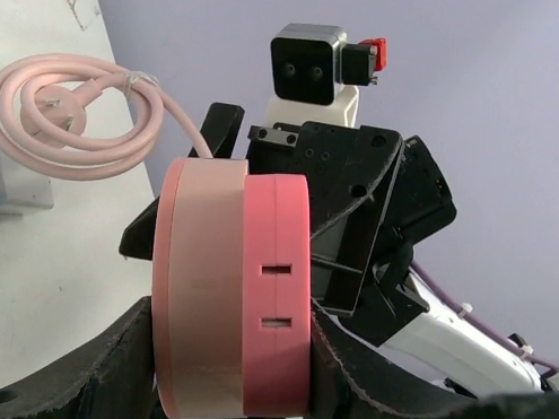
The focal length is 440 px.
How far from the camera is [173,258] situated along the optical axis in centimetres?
12.0

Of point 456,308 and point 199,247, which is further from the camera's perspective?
point 456,308

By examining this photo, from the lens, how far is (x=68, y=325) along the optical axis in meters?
0.365

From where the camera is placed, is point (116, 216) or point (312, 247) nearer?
point (312, 247)

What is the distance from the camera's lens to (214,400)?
0.122 m

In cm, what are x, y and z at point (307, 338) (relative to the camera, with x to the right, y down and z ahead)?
(0.7, 3.2, 10.9)

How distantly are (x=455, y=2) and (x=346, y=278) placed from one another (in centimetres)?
55.0

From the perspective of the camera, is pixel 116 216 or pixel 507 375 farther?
pixel 116 216

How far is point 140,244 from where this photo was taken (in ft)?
0.684

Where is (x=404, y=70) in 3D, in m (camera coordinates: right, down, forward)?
(0.181, -0.201, 0.656)

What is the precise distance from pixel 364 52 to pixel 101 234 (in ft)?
1.099

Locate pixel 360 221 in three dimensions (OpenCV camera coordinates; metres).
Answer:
(0.042, 0.007, 0.232)

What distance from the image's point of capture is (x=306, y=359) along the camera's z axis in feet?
0.358

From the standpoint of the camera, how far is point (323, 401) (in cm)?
9.3

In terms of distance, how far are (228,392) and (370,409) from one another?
0.232 feet

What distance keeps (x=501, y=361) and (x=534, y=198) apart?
0.371 meters

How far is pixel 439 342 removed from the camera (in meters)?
0.396

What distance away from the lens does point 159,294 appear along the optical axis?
11.8cm

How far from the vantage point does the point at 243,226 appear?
4.84 inches

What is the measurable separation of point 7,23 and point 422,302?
16.91 inches

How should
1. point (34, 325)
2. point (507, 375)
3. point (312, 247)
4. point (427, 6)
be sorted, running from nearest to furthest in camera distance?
1. point (312, 247)
2. point (34, 325)
3. point (507, 375)
4. point (427, 6)

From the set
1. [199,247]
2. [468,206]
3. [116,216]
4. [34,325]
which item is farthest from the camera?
[468,206]

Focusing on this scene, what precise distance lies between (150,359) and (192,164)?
5.8 centimetres
